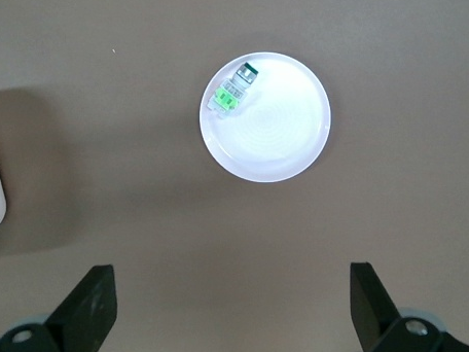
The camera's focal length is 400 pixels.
**Question for the scene: gripper goes 0.18 metres ahead in its facing direction — is the plate @ (274, 135) still beyond it? Answer yes or no.**
yes

**You're trying to reach the plate @ (274, 135). Move left or right?**
right

